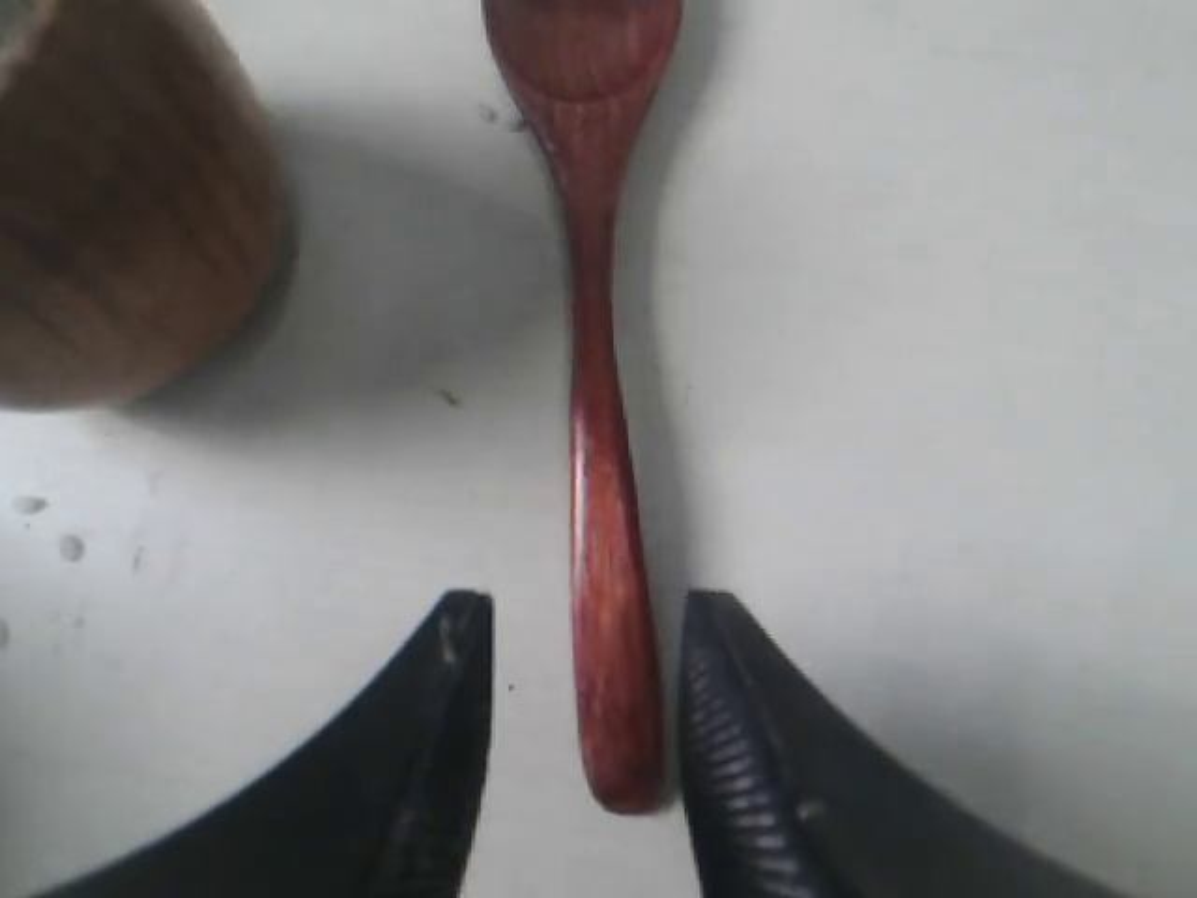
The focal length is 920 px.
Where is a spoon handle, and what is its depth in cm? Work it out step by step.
Position in the image: (618, 672)
Edge pixels: (581, 215), (628, 812)
Size in pixels = √((628 - 581)² + (812 - 215)²) = 599 px
Physical size ≈ 10.8 cm
Distance = focal length × physical size / size in pixels = 920 × 10.8 / 599 = 16.6 cm
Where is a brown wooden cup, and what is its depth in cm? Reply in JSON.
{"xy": [143, 210], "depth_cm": 12.8}
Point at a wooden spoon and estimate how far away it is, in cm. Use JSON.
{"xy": [584, 64], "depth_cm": 18.3}
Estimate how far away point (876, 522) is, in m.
0.172
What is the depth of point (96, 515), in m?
0.174
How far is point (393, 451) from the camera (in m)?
0.176
